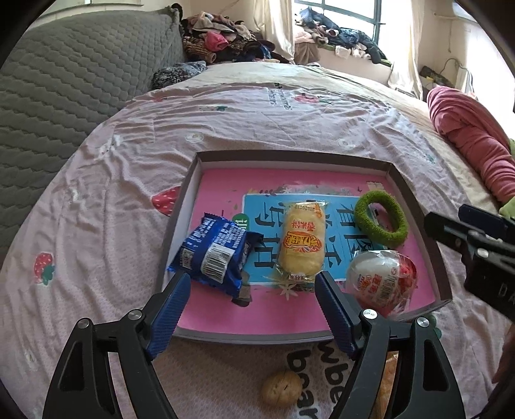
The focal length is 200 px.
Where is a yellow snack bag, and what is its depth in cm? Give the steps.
Pixel: (301, 256)
Edge pixels: (281, 238), (324, 246)
Size in the image = sqrt((324 - 281)**2 + (246 - 238)**2) = 44 px
Real size ~ 4.0 cm
Depth = focal length * real size / size in the image = 200 * 4.0 / 44 = 18.2 cm
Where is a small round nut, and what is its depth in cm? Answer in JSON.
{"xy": [281, 389], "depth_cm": 11.1}
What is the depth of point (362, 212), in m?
0.21
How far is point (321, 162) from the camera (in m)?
0.27
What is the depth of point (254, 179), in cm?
26.4
